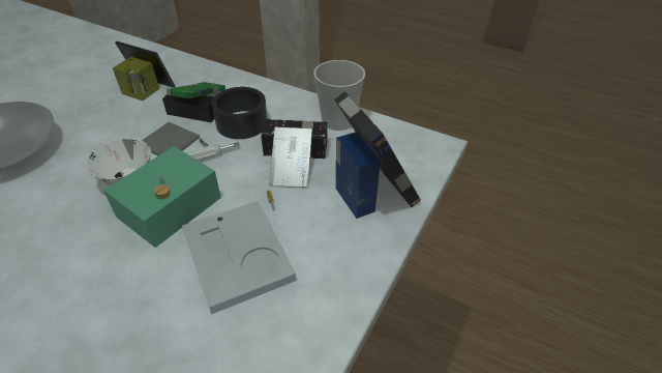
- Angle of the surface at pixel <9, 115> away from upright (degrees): 45
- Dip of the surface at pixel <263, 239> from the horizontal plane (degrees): 0
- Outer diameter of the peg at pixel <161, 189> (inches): 0.8
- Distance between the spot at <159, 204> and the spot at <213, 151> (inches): 6.7
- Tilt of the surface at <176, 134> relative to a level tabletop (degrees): 0
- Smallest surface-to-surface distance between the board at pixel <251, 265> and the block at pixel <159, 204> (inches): 0.4
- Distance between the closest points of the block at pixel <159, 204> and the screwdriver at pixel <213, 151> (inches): 0.7
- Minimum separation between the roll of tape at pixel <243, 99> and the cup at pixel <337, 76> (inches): 3.6
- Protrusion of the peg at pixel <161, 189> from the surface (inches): 0.4
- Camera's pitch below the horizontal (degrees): 44
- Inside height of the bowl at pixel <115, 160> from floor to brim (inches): 1.6
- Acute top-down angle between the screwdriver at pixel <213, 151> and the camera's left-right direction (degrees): 25
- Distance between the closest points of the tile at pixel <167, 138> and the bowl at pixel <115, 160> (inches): 1.5
